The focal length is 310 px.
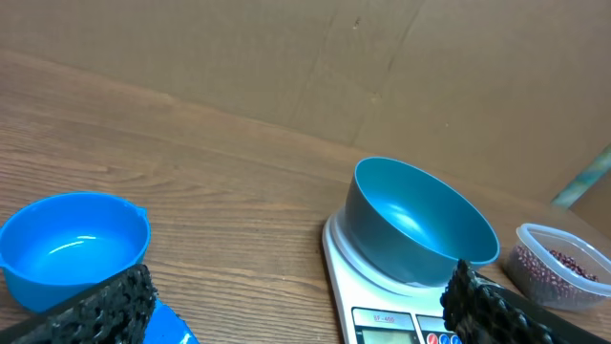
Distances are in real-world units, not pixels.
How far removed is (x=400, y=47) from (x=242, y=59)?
0.296 meters

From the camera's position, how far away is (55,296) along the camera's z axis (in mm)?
187

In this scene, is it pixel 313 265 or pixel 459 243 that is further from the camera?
pixel 459 243

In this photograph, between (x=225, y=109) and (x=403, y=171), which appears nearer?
(x=403, y=171)

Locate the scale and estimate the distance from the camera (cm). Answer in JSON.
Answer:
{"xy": [368, 287], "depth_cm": 31.1}

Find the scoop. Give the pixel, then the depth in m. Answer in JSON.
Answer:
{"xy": [72, 244], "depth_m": 0.247}

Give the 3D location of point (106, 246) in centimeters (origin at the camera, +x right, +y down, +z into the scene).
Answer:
(-16.8, 6.1, 25.8)

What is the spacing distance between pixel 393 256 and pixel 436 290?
0.079 metres

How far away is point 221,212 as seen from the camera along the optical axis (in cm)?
35.6

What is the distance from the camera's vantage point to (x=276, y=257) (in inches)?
12.97

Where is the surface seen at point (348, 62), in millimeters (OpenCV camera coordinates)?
(81, -209, 587)

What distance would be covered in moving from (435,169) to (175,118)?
596 mm

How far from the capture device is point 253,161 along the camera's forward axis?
47.4cm

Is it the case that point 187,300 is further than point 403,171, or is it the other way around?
point 403,171

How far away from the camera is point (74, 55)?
50.2cm

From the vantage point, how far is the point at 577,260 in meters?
0.499

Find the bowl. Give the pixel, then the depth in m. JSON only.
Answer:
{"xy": [420, 221], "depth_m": 0.404}

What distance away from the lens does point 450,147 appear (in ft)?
2.415

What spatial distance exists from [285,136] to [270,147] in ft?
0.242

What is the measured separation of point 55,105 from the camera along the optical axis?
405 millimetres
